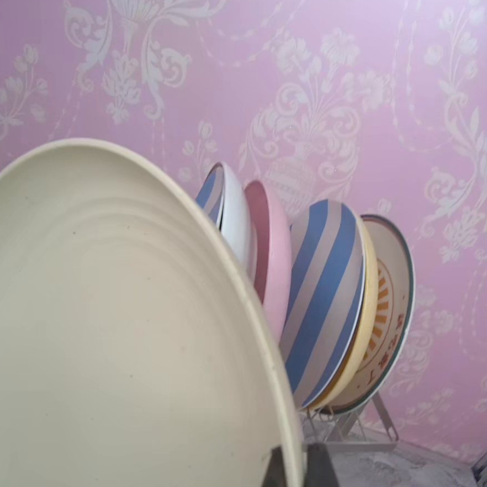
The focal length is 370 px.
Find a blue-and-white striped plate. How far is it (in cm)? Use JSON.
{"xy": [324, 233], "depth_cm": 38.1}
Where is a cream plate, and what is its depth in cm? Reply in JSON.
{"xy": [103, 412], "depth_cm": 14.4}
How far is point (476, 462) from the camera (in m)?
0.815
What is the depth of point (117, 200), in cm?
13.1
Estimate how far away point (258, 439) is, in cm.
11.6
